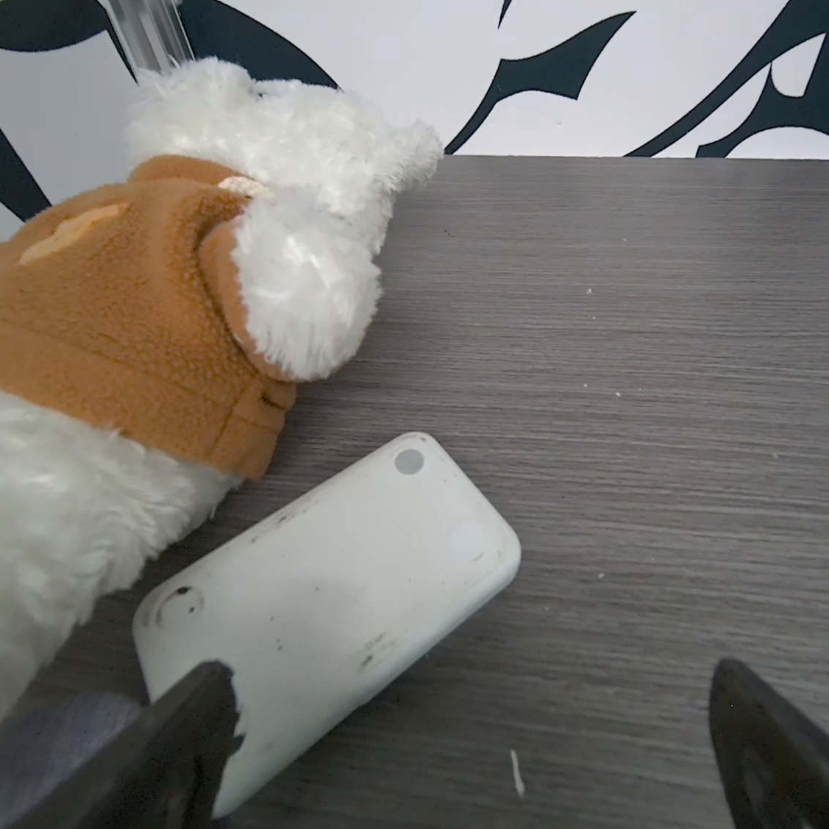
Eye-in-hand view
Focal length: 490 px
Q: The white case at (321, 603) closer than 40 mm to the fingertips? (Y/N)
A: N
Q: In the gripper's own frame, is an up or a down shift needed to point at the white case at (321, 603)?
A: down
